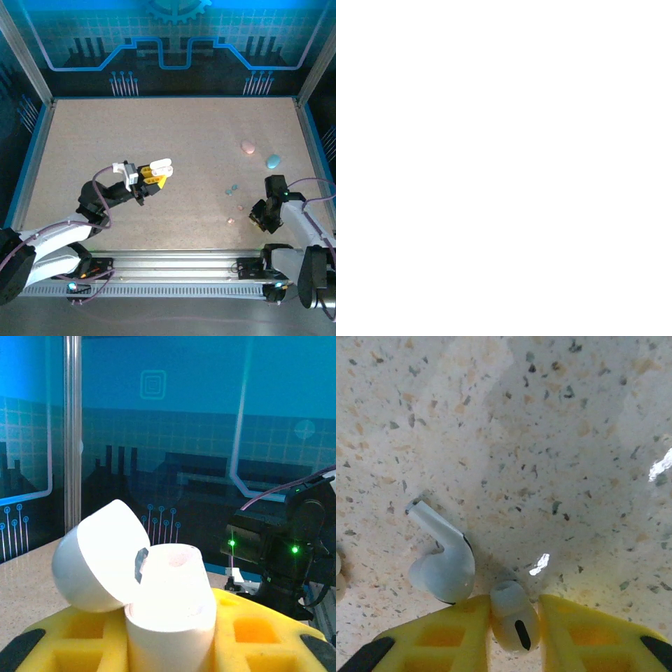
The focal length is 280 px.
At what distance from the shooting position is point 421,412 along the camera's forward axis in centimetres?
7.2

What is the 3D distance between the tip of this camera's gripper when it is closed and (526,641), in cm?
1.1

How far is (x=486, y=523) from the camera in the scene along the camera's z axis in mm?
83

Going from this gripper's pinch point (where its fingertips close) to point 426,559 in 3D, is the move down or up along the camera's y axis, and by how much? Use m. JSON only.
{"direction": "up", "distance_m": 0.018}

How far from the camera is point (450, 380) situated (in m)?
0.07

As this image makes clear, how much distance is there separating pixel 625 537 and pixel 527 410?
0.04m

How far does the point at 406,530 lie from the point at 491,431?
0.04m

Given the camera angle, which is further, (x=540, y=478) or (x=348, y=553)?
(x=348, y=553)

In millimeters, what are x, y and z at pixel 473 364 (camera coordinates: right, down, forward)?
(-7, -33, 65)

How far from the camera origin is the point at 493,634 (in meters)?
0.09

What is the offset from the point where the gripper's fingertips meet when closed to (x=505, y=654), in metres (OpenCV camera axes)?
(-0.003, 0.023, 0.014)

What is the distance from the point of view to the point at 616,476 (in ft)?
0.23

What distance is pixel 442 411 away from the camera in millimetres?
71

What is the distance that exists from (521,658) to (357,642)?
0.247 feet

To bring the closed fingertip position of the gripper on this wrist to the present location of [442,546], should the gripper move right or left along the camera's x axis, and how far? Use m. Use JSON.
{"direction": "left", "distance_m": 0.024}

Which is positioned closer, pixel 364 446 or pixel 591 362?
pixel 591 362

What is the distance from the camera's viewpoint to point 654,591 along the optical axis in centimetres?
8.2

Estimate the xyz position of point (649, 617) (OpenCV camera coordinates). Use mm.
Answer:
(47, 37, 86)

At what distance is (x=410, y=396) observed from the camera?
0.234ft

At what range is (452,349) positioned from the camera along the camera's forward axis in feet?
0.21

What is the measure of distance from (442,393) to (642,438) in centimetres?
5.0

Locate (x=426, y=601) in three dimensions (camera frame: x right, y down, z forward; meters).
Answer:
(-0.029, 0.037, 0.103)

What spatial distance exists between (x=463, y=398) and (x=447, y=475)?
2.2 centimetres
